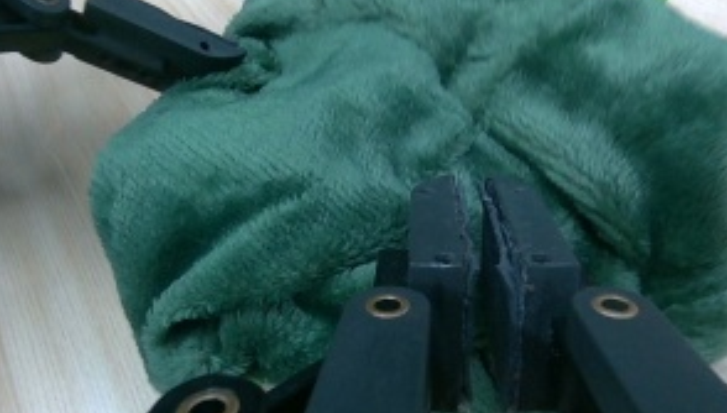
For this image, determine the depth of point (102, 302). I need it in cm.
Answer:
20.2 cm
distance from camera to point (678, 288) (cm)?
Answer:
10.8 cm
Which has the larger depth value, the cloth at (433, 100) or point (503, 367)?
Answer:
the cloth at (433, 100)
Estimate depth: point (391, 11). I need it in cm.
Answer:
14.4 cm
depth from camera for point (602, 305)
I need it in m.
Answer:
0.066 m
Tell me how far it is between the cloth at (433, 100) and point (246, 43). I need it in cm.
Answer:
6.2 cm
